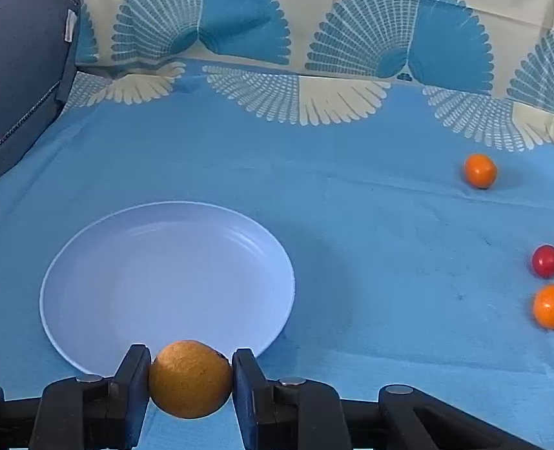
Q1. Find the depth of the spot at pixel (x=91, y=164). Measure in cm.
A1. 51 cm

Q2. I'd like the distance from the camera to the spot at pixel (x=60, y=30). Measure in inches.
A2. 24 in

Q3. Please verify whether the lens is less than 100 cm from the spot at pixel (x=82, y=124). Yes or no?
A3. yes

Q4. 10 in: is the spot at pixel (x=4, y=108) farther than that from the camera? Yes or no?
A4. yes

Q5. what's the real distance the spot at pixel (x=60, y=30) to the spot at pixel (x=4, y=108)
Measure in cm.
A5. 18 cm

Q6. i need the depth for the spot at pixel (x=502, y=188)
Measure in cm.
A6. 50 cm

